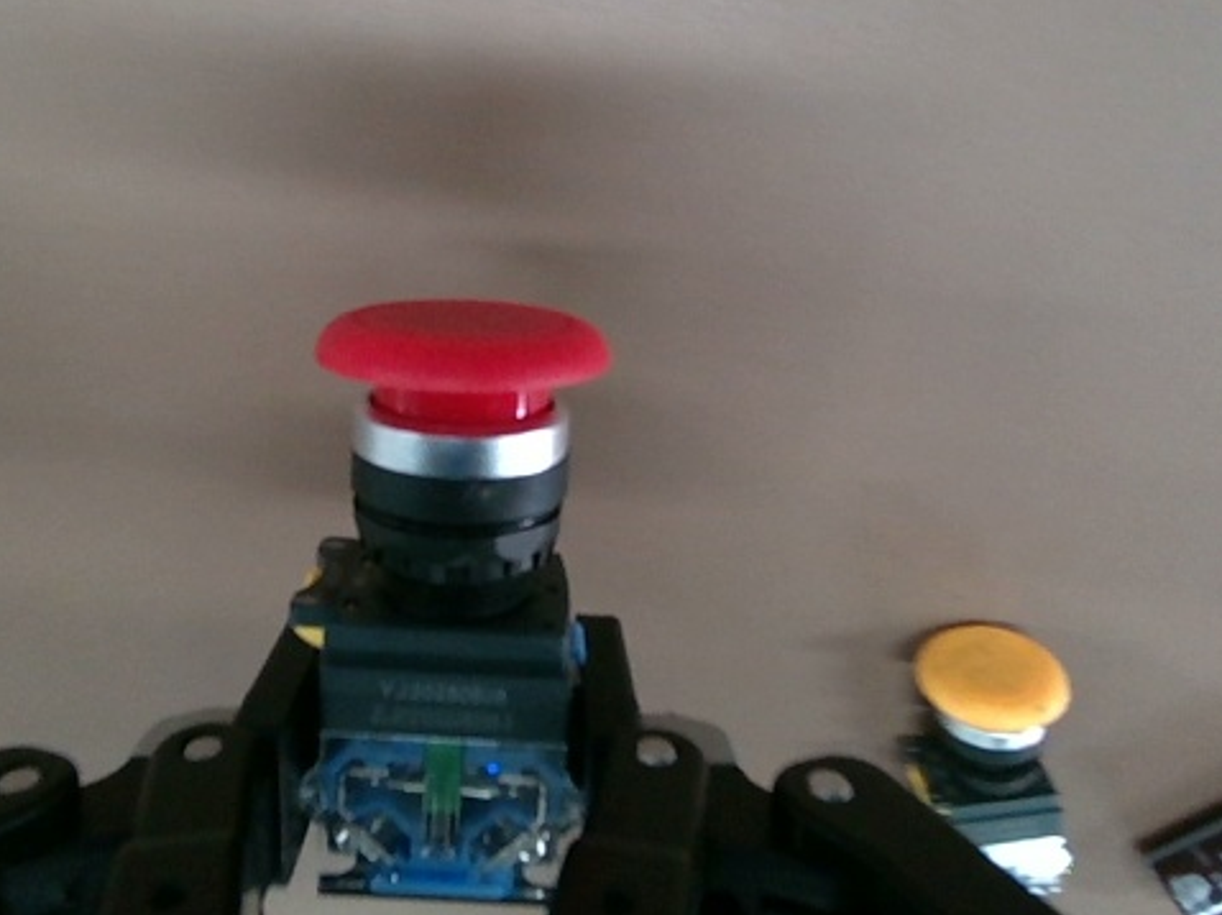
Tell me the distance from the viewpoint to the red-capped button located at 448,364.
Close to 0.125 m.
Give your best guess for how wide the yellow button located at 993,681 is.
Roughly 0.040 m.
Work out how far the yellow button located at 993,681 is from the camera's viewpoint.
Estimated at 0.275 m.
